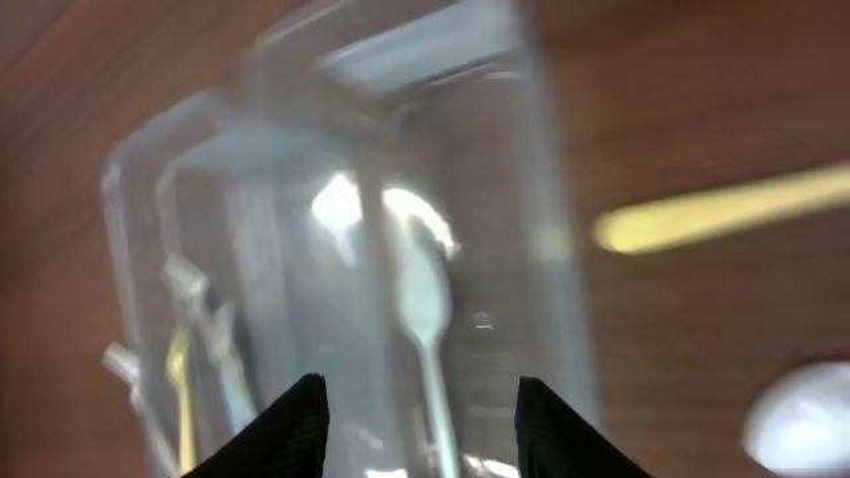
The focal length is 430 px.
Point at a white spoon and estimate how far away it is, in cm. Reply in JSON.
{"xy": [423, 287], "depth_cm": 27.7}
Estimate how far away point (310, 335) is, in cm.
32.9
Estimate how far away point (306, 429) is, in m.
0.079
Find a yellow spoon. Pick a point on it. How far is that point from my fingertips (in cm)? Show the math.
Where the fingertips would meet: pixel (420, 395), depth ≈ 9.5 cm
Yellow spoon: pixel (654, 226), depth ≈ 21.6 cm
Ahead = object depth − fingertip depth = 21.6 − 9.5 = 12.1 cm
Right of the fingertips ≈ 11.8 cm
Down from the fingertips ≈ -4.0 cm
Distance = √(ahead² + right² + down²) = √(12.1² + 11.8² + (-4.0)²) = 17.4 cm
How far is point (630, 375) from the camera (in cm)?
22.4
